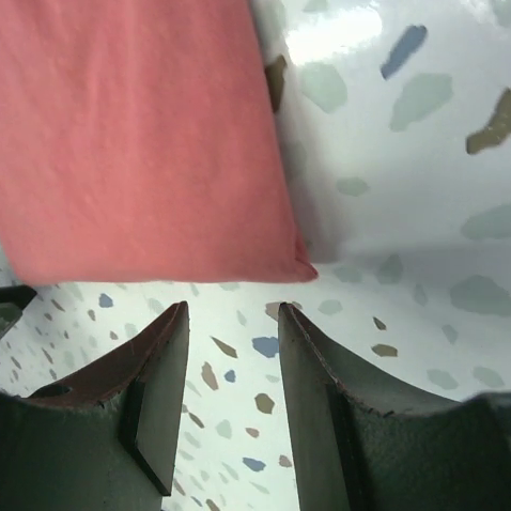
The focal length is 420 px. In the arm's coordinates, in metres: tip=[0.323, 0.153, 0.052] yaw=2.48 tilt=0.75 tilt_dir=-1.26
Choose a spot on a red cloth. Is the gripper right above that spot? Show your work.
Red cloth: pixel (112, 120)
Where the gripper would land: (268, 287)
Error right in the picture ≈ -0.081 m
Error up in the picture ≈ 0.056 m
Picture right, in the arm's axes = (cos(yaw), sin(yaw)) = (cos(2.48), sin(2.48)) = (-0.789, 0.614)
Picture up, in the arm's axes = (-sin(yaw), cos(yaw)) = (-0.614, -0.789)
Move = error right × picture right + error up × picture up = -0.081 × (-0.789, 0.614) + 0.056 × (-0.614, -0.789) = (0.030, -0.094) m
Goal = tip + move = (0.323, 0.153) + (0.030, -0.094) = (0.353, 0.059) m
Length of the move = √(0.030² + (-0.094)²) = 0.099 m
Lined up (within 0.02 m)? 0.099 ≥ 0.02, so no
